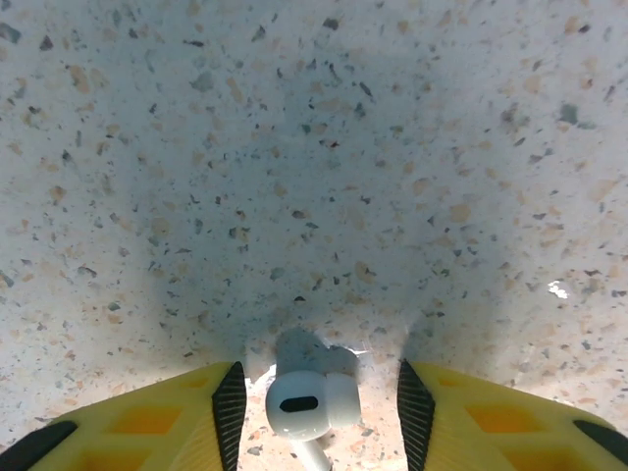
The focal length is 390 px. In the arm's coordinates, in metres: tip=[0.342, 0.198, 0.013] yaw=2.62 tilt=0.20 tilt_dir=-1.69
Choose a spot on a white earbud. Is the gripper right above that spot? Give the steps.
White earbud: at (308, 402)
Going straight down, the gripper lands at: (321, 382)
Gap right in the image ≈ -0.003 m
Gap up in the image ≈ 0.001 m
Image right, in the arm's axes = (cos(yaw), sin(yaw)) = (cos(2.62), sin(2.62)) = (-0.867, 0.498)
Image up, in the arm's axes = (-sin(yaw), cos(yaw)) = (-0.498, -0.867)
Move = gap right * image right + gap up * image up = -0.003 * (-0.867, 0.498) + 0.001 * (-0.498, -0.867) = (0.002, -0.002) m
Target = tip + move = (0.342, 0.198) + (0.002, -0.002) = (0.344, 0.196) m
Distance to move = sqrt(0.002^2 + (-0.002)^2) = 0.003 m
Lined up (within 0.02 m)? 0.003 < 0.02, so yes
